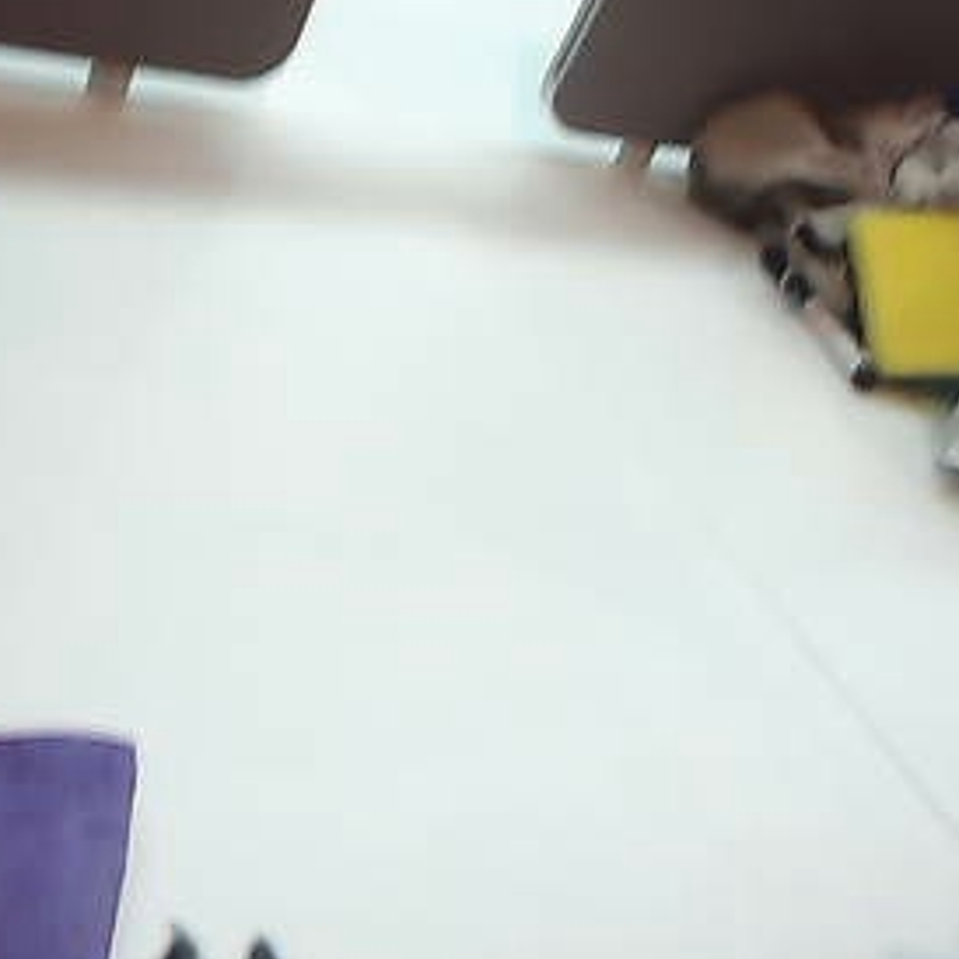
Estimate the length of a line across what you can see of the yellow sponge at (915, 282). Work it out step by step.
True span ~ 10.6 cm
Opposite edges: (904, 213), (931, 379)
Span in the image = sqrt((931 - 904)**2 + (379 - 213)**2) = 168 px
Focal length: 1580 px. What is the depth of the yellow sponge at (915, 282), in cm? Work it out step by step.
Depth = focal length * true span / span in the image = 1580 * 10.6 / 168 = 99.7 cm
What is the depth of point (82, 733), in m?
0.491
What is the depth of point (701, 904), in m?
0.569
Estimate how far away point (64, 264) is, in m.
0.741
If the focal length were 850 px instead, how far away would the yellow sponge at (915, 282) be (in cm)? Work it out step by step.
Depth = focal length * true span / span in the image = 850 * 10.6 / 168 = 53.6 cm
